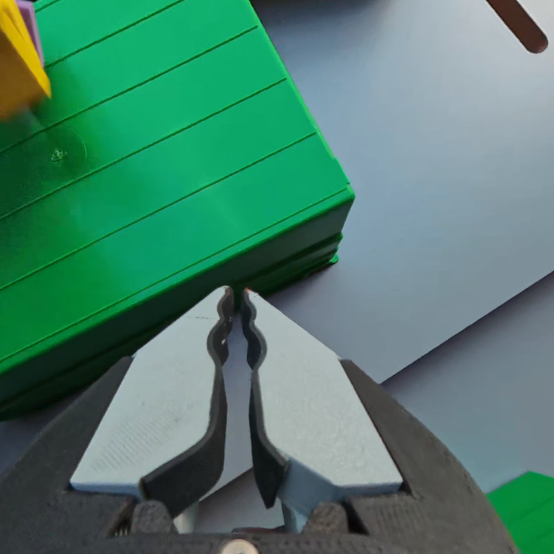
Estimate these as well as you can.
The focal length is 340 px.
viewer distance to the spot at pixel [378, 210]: 30.5 centimetres
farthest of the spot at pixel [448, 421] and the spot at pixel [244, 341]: The spot at pixel [448, 421]
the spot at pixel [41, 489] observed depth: 5.3 centimetres
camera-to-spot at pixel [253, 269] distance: 21.9 centimetres
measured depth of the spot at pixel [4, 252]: 17.1 centimetres
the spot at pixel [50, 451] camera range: 6.0 centimetres
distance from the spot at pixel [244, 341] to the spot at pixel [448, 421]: 21.2 centimetres
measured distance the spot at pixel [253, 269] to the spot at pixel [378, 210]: 13.8 centimetres
